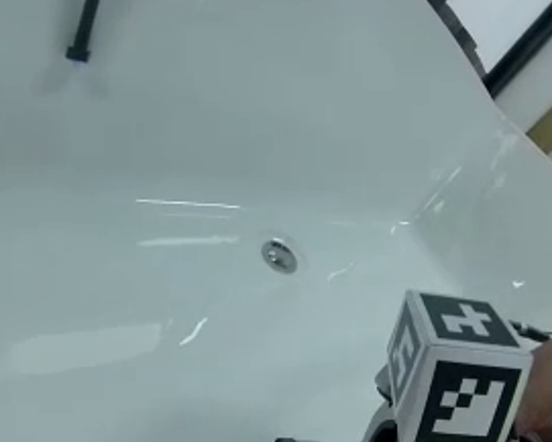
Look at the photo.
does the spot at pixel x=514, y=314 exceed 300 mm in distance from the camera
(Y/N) Y
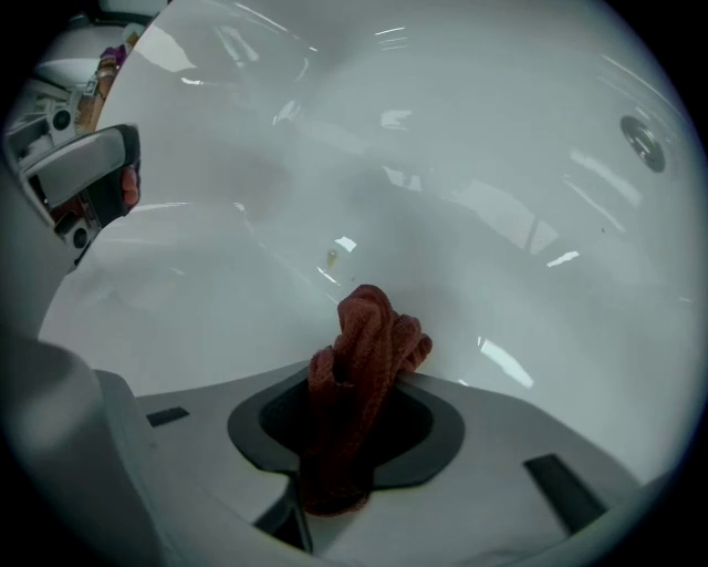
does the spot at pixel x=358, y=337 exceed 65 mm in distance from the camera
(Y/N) Y
